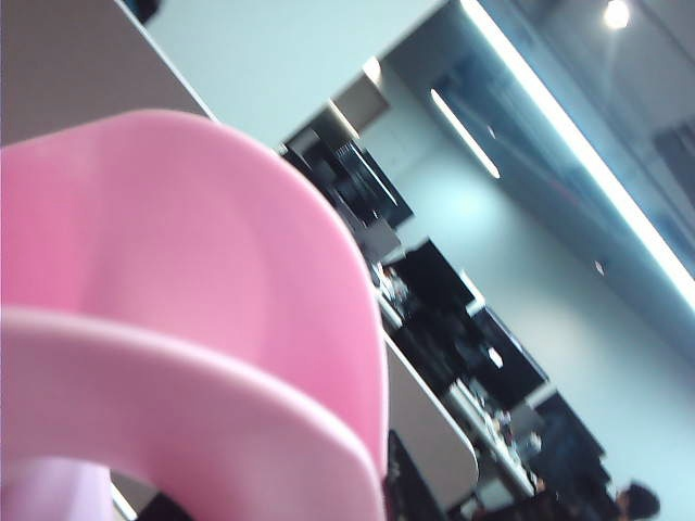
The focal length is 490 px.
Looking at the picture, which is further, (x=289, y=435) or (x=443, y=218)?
(x=443, y=218)

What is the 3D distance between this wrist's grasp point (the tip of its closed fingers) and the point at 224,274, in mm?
40

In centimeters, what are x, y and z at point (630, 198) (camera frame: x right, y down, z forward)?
(228.8, -50.4, 410.7)

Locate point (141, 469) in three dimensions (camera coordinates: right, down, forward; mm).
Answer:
(-32, 32, 75)

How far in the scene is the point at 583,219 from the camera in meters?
4.27

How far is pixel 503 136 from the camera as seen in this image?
4.42 meters

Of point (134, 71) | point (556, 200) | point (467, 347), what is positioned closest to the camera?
point (134, 71)

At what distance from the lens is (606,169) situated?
161.00 inches

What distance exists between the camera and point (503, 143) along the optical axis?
173.87 inches

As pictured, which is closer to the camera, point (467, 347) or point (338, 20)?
point (338, 20)

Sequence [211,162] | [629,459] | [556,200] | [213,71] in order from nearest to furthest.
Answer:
[211,162] → [213,71] → [629,459] → [556,200]

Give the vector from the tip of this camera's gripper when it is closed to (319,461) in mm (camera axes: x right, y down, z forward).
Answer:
(4, -6, -20)

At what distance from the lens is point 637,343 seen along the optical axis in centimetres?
403.9

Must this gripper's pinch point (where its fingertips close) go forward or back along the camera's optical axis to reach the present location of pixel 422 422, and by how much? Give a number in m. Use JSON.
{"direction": "forward", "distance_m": 0.387}

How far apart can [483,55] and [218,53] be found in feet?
10.11

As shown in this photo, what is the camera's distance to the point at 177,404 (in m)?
0.07

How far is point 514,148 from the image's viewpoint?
439.6cm

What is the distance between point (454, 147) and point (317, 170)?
203.7 cm

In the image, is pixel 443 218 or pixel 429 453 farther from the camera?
pixel 443 218

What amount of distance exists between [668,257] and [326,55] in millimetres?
3406

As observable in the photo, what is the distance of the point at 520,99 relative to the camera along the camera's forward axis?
436.0 centimetres

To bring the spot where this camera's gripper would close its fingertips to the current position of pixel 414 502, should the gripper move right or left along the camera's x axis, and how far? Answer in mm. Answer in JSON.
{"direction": "right", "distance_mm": 19}

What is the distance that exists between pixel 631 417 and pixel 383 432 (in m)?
4.57

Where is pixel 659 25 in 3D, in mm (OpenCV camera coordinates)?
(1816, -1387, 2927)

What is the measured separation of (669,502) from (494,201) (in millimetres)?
2722

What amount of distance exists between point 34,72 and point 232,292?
20.19 inches

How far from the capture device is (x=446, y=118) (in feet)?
14.78
